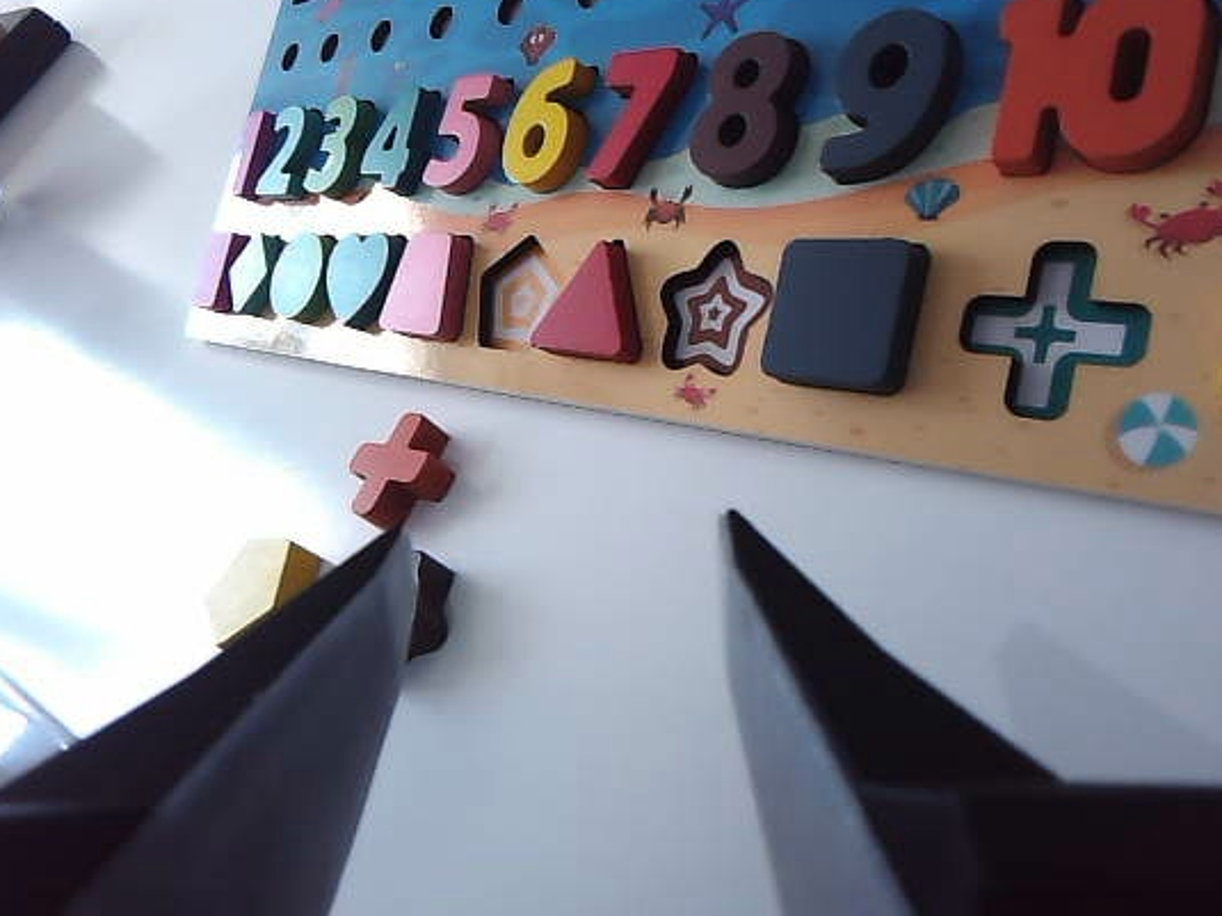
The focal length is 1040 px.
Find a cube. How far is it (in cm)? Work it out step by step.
Location: (843, 314)
Edge pixels: (829, 389), (861, 237)
Size in the image = √((861 - 829)² + (389 - 237)²) = 155 px
True size ≈ 3.4 cm
Depth = focal length × true size / size in the image = 1040 × 3.4 / 155 = 22.8 cm
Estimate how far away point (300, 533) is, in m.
0.320
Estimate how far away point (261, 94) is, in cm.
44.8
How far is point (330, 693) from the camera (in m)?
0.101
